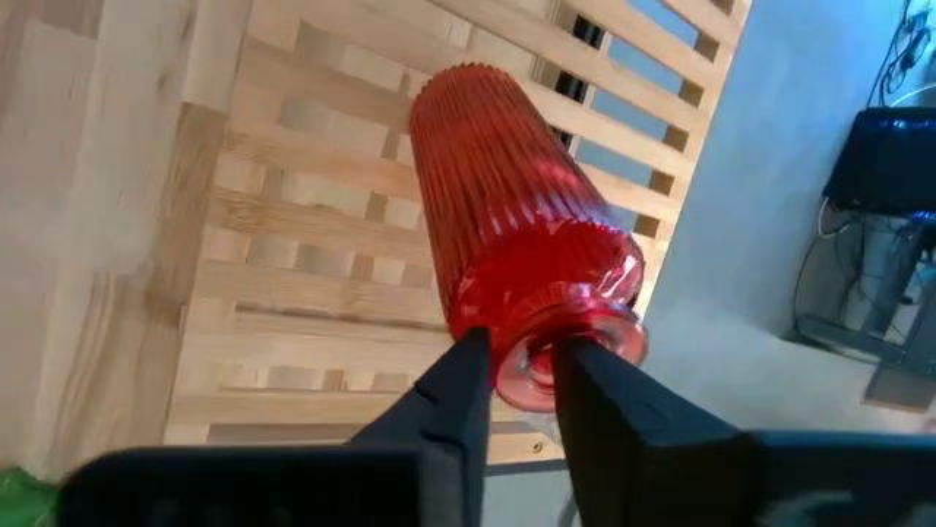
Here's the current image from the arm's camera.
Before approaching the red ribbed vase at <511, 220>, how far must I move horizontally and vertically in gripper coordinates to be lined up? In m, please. left 0.003 m, up 0.027 m
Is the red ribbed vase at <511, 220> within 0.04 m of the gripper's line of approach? yes
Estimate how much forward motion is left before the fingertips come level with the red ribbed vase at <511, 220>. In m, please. about 0.010 m
